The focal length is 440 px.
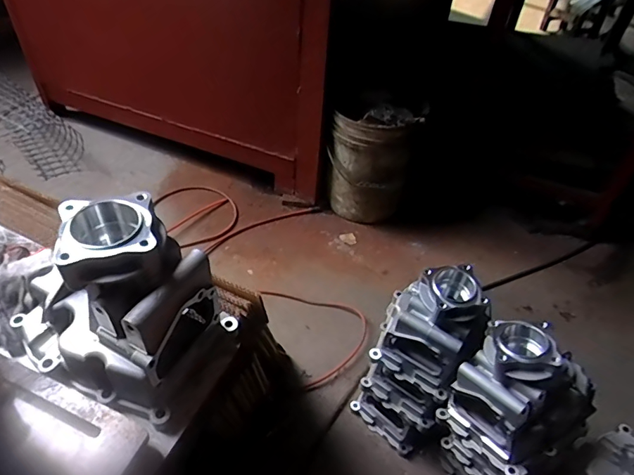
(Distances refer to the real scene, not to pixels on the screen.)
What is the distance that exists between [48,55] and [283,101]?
998mm

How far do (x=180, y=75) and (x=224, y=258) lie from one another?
66.1 cm

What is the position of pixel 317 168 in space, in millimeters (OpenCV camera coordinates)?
(-3, -228, 1474)

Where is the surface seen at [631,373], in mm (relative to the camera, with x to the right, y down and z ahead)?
(935, 407, 1401)

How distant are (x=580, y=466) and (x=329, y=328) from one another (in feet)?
2.044

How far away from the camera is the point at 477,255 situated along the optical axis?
60.65 inches

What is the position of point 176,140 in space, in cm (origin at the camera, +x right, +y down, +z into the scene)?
(-54.6, -37.6, 168.4)

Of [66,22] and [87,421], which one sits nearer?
[87,421]

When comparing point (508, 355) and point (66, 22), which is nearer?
point (508, 355)

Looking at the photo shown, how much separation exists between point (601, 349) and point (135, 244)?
1.436 metres

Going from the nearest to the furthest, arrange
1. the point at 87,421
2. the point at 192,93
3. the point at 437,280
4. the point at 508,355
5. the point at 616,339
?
1. the point at 87,421
2. the point at 508,355
3. the point at 437,280
4. the point at 616,339
5. the point at 192,93

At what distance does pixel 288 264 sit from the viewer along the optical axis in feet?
4.579

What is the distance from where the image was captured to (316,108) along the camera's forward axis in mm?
1316

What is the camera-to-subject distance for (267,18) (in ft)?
4.006

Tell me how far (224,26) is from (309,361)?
3.322 ft

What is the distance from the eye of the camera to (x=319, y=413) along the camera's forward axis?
101.2 centimetres

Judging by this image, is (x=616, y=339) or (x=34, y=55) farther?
(x=34, y=55)

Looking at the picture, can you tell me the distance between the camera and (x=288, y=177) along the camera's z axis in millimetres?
1551

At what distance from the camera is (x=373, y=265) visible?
140.5 cm

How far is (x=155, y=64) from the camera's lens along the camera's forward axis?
1.509 metres

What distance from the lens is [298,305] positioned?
1261 mm

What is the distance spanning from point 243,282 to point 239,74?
660 mm

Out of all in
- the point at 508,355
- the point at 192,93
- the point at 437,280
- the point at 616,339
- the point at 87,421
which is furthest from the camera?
the point at 192,93
